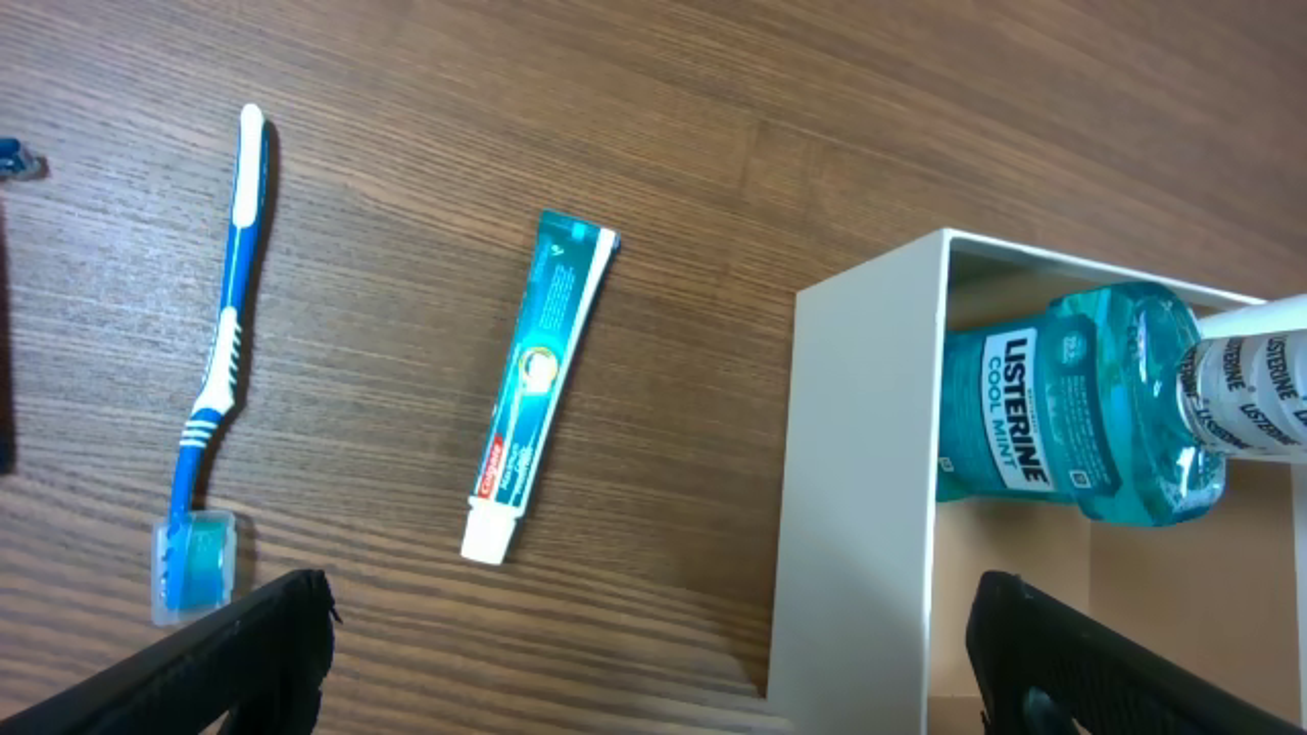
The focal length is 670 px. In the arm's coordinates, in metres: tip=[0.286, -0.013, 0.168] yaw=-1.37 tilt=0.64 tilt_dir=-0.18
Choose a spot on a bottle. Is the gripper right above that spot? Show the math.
Bottle: at (1099, 409)
Spot straight below the gripper: (530, 509)
Error right in the picture ≈ 0.157 m
Error up in the picture ≈ 0.038 m
Picture right, in the arm's axes = (cos(yaw), sin(yaw)) = (cos(-1.37), sin(-1.37)) = (0.199, -0.980)
Picture up, in the arm's axes = (-sin(yaw), cos(yaw)) = (0.980, 0.199)
Move = error right × picture right + error up × picture up = 0.157 × (0.199, -0.980) + 0.038 × (0.980, 0.199) = (0.068, -0.146) m
Target = tip + move = (0.286, -0.013) + (0.068, -0.146) = (0.354, -0.159) m
Length of the move = √(0.068² + (-0.146)²) = 0.161 m
Lined up (within 0.02 m)? 0.161 ≥ 0.02, so no
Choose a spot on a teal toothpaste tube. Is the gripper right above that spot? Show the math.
Teal toothpaste tube: at (574, 243)
Spot straight below the gripper: (530, 509)
Error right in the picture ≈ 0.013 m
Error up in the picture ≈ 0.110 m
Picture right, in the arm's axes = (cos(yaw), sin(yaw)) = (cos(-1.37), sin(-1.37)) = (0.199, -0.980)
Picture up, in the arm's axes = (-sin(yaw), cos(yaw)) = (0.980, 0.199)
Move = error right × picture right + error up × picture up = 0.013 × (0.199, -0.980) + 0.110 × (0.980, 0.199) = (0.110, 0.009) m
Target = tip + move = (0.286, -0.013) + (0.110, 0.009) = (0.396, -0.004) m
Length of the move = √(0.110² + 0.009²) = 0.110 m
Lined up (within 0.02 m)? 0.110 ≥ 0.02, so no
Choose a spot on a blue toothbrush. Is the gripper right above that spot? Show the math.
Blue toothbrush: at (197, 531)
Spot straight below the gripper: (530, 509)
Error right in the picture ≈ -0.114 m
Error up in the picture ≈ -0.006 m
Picture right, in the arm's axes = (cos(yaw), sin(yaw)) = (cos(-1.37), sin(-1.37)) = (0.199, -0.980)
Picture up, in the arm's axes = (-sin(yaw), cos(yaw)) = (0.980, 0.199)
Move = error right × picture right + error up × picture up = -0.114 × (0.199, -0.980) + (-0.006) × (0.980, 0.199) = (-0.029, 0.111) m
Target = tip + move = (0.286, -0.013) + (-0.029, 0.111) = (0.257, 0.098) m
Length of the move = √((-0.029)² + 0.111²) = 0.115 m
Lined up (within 0.02 m)? 0.115 ≥ 0.02, so no
